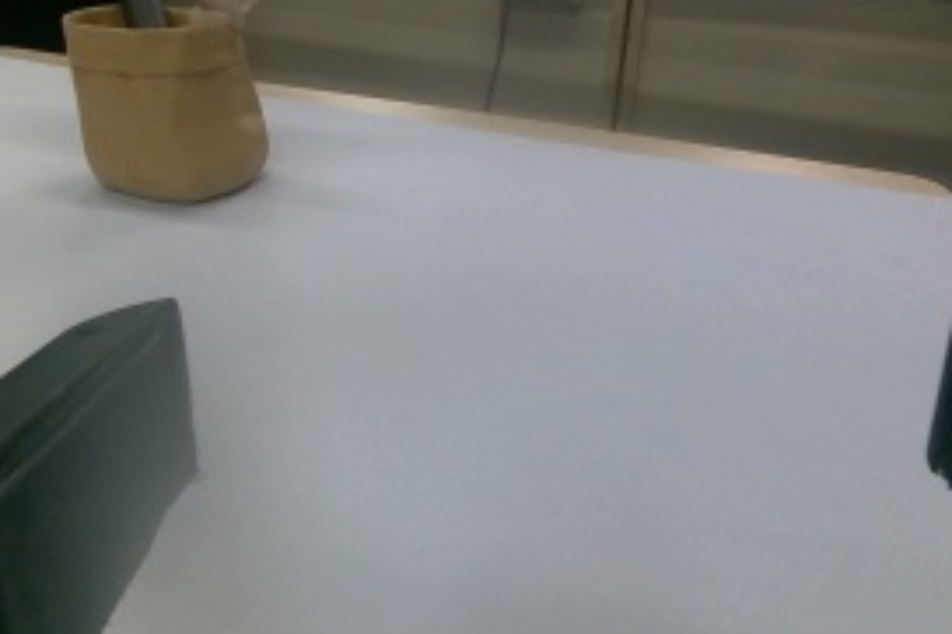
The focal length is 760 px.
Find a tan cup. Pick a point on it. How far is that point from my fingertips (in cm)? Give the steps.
Where the fingertips would meet: pixel (548, 316), depth ≈ 11.2 cm
Tan cup: pixel (162, 78), depth ≈ 32.4 cm
Forward = object depth − fingertip depth = 32.4 − 11.2 = 21.2 cm
Right of the fingertips ≈ -14.8 cm
Down from the fingertips ≈ -8.9 cm
Distance = √(forward² + right² + down²) = √(21.2² + (-14.8)² + (-8.9)²) = 27.3 cm
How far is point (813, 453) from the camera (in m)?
0.216
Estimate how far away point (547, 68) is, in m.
1.548
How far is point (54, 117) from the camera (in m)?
0.451
